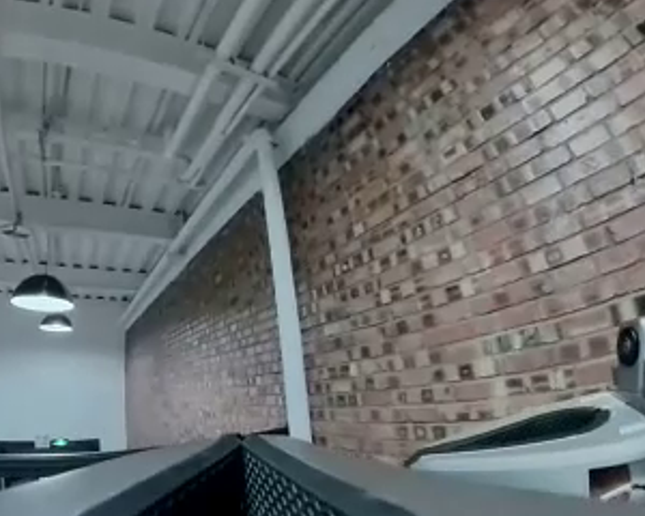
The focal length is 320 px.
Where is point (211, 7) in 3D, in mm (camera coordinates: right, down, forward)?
(-495, -1303, 1383)

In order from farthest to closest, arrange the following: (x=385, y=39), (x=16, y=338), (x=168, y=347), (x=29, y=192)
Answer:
1. (x=16, y=338)
2. (x=168, y=347)
3. (x=29, y=192)
4. (x=385, y=39)

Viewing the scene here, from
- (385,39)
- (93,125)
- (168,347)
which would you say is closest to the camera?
(385,39)

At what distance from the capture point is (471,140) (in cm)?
102.4

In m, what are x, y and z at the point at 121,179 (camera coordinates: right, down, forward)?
(-1.702, -0.717, 2.427)

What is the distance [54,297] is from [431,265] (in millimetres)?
2414

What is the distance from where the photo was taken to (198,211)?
7.706ft

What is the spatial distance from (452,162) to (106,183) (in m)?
2.694

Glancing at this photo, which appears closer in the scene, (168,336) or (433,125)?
(433,125)

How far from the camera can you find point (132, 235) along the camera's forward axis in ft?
9.022

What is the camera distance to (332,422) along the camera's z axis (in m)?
1.303

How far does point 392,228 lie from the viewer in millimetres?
1235

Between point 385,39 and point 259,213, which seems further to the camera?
point 259,213

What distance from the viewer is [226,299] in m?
2.190

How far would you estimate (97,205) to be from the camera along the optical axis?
8.499 ft

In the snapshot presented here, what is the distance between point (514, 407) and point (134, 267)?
4.736m

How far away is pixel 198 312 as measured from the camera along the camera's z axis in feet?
8.377

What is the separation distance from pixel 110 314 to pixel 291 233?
16.583 ft

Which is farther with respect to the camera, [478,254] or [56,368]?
[56,368]

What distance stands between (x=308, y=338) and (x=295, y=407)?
34.3 cm

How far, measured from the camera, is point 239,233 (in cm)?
215.9

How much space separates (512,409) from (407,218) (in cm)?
69.4

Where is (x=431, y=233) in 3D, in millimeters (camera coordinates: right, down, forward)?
(365, -84, 1110)
